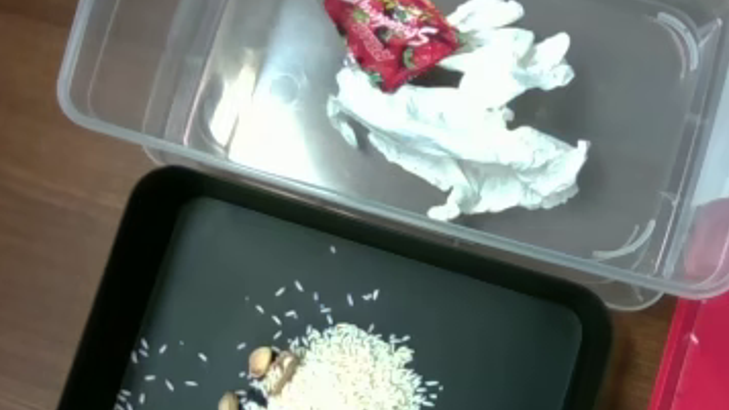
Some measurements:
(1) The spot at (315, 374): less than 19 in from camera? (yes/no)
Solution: yes
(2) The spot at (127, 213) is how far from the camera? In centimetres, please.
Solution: 37.7 cm
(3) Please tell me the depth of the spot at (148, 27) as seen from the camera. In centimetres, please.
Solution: 37.4 cm
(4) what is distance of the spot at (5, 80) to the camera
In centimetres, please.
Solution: 45.8 cm
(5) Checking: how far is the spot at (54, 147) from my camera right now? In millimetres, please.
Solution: 442 mm
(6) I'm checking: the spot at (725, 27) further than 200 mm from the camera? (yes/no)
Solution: yes
